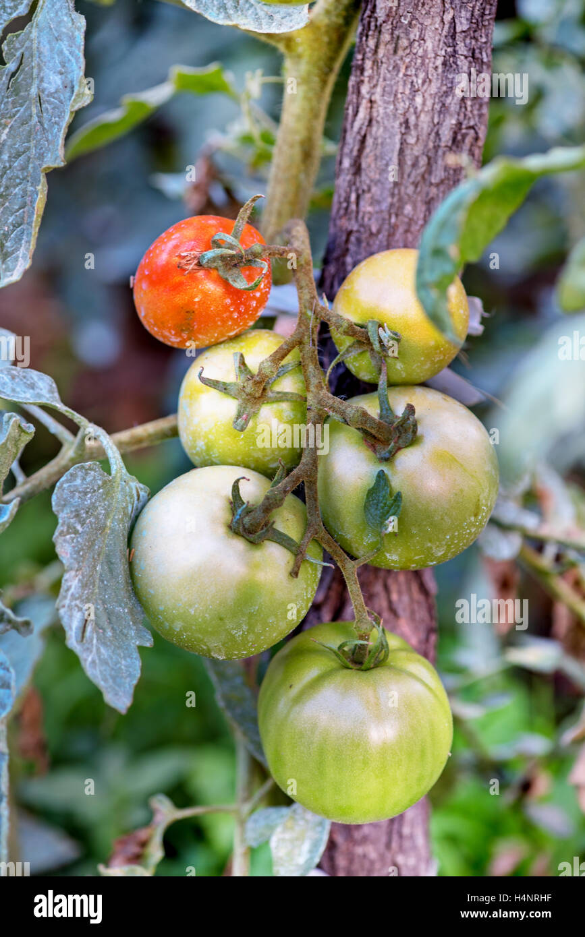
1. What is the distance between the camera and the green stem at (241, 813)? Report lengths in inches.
18.6 in
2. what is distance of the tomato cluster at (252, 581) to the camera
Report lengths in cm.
36.2 cm
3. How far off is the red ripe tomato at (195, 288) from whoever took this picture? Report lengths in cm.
38.2 cm
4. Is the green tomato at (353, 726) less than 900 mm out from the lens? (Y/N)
Y
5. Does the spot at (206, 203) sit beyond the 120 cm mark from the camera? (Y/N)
N
